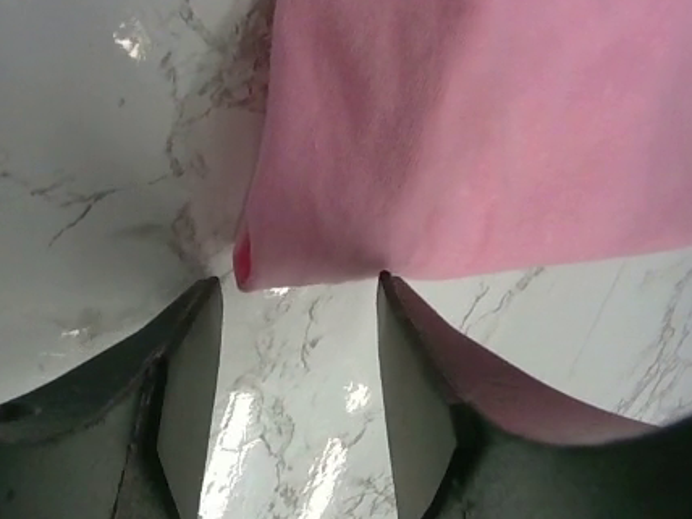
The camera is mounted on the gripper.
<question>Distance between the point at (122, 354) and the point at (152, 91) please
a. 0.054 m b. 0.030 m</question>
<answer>a. 0.054 m</answer>
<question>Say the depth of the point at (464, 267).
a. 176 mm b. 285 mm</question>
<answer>a. 176 mm</answer>
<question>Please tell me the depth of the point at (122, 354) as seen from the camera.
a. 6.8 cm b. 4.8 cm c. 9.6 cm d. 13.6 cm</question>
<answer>c. 9.6 cm</answer>
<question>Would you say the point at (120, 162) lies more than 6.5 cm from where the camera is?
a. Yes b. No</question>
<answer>a. Yes</answer>
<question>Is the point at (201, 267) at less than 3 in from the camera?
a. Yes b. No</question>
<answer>b. No</answer>
